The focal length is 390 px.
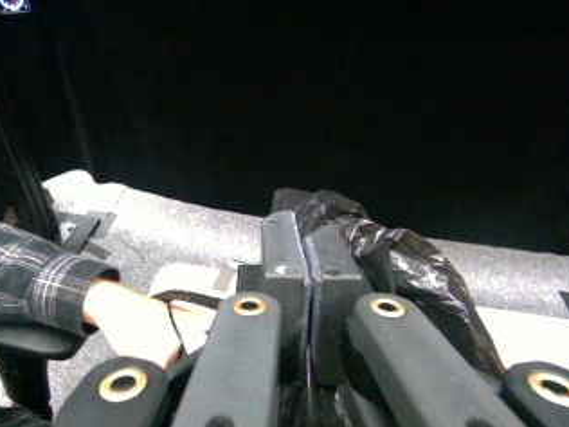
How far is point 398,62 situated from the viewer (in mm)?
1023

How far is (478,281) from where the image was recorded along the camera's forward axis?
130.2cm

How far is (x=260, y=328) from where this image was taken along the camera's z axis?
0.065 meters

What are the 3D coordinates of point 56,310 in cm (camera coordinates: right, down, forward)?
(-21.7, 9.3, 35.6)

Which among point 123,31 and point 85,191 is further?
point 85,191

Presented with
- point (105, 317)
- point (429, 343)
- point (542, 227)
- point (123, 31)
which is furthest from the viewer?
point (542, 227)

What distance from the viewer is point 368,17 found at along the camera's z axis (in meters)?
0.965

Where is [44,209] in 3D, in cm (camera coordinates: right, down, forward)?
(-82.3, -1.2, 127.6)

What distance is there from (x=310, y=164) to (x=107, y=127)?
67.4 centimetres

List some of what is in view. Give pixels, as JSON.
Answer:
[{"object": "black bag", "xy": [404, 260]}]

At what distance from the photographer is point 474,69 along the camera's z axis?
1019mm

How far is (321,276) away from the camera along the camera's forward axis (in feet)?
0.263

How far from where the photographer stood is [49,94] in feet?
3.880

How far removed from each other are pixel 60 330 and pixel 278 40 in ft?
2.860

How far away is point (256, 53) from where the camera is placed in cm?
104.1

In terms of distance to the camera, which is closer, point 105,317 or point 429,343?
point 429,343

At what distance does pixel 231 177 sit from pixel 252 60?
396 millimetres

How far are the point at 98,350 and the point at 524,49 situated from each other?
4.565 ft
